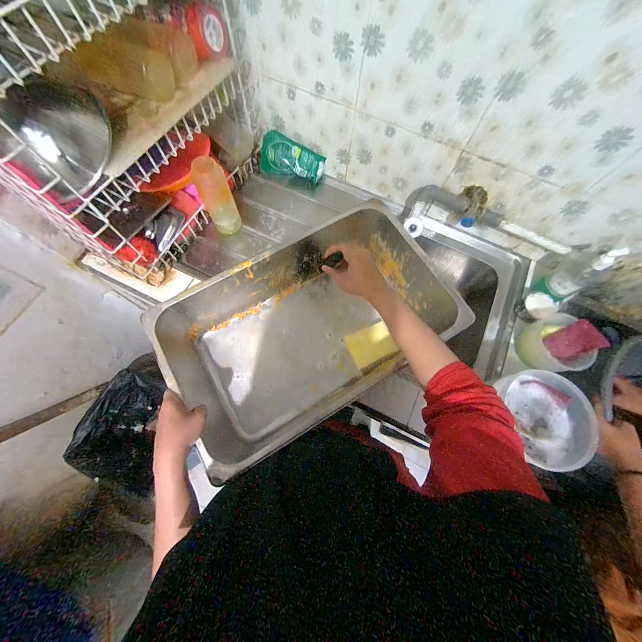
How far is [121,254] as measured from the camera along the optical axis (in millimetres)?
607

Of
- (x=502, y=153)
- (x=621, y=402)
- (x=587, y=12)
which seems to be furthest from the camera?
(x=621, y=402)

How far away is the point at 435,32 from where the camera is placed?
0.443 meters

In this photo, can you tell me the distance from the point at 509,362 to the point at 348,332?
1.272 feet

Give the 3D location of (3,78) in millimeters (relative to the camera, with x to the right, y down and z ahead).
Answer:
(-378, -288, 321)

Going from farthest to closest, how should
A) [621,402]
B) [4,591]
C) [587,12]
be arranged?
[4,591] → [621,402] → [587,12]

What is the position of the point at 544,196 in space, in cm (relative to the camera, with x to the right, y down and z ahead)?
(49.0, -27.3, 59.1)

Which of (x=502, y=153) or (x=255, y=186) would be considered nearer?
(x=502, y=153)

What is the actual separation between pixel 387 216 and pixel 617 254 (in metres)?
0.455

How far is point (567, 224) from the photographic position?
0.627 metres

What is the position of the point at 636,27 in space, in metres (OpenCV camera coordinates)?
(0.418, -0.388, 0.357)

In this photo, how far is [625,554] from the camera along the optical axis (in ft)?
1.605

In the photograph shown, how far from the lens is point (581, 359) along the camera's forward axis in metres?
0.586

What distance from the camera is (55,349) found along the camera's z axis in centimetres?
76.7

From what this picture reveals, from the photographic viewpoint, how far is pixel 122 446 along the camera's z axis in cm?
102.5

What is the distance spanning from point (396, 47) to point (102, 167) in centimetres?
55.2

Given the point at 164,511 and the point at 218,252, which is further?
the point at 218,252

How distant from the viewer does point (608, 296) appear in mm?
781

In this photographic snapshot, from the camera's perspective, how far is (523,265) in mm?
749

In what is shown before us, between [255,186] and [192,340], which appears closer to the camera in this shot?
[192,340]

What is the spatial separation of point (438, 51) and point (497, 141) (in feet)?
0.652

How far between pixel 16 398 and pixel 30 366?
97 mm

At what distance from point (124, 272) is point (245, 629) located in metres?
0.737
